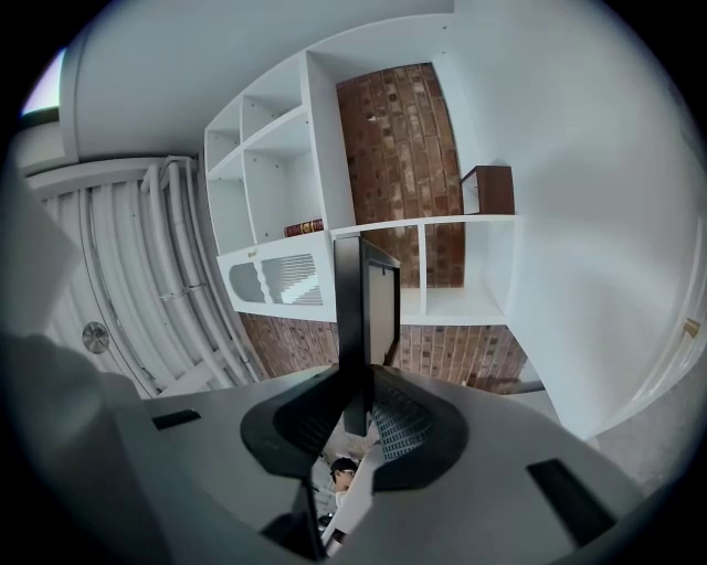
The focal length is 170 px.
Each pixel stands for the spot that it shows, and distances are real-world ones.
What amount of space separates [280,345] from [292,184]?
1193mm

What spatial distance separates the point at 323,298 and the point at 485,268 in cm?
58.7

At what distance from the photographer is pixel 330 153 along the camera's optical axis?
0.470 m

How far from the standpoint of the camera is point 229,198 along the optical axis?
0.695m

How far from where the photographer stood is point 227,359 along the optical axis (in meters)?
1.170

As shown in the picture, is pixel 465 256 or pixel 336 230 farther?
pixel 465 256

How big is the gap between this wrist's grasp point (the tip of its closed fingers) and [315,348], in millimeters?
1129

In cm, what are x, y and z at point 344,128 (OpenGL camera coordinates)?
(-5.4, 69.1, -59.8)

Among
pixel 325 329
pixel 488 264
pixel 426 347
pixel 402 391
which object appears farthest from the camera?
pixel 325 329

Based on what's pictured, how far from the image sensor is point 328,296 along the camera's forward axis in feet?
1.716

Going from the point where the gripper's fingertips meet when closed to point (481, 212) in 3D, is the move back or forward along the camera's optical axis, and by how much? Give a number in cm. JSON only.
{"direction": "forward", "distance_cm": 23.9}

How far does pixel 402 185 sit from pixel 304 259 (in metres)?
0.494

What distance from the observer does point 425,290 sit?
428 millimetres

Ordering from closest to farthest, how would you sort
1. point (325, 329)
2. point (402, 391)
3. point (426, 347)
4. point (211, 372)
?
point (402, 391) < point (426, 347) < point (325, 329) < point (211, 372)

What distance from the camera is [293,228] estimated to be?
59.3 centimetres

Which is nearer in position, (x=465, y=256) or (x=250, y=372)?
(x=465, y=256)

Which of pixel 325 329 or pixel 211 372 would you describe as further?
pixel 211 372

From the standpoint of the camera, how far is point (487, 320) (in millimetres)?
392

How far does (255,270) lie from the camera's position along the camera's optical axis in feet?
2.032

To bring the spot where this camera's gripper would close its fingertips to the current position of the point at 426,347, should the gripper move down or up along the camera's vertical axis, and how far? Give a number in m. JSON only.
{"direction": "down", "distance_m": 0.306}

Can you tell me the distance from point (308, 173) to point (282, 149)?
6.17 inches

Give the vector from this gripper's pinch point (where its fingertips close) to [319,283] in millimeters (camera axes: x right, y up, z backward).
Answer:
(-107, 47, -411)

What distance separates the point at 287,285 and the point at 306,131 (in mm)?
575

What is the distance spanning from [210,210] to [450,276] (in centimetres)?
116.6

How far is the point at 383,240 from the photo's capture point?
722mm

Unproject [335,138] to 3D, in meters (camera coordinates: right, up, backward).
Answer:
(-0.075, 0.520, -0.496)

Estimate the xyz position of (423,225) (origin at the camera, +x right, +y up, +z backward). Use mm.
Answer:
(166, 136, -382)
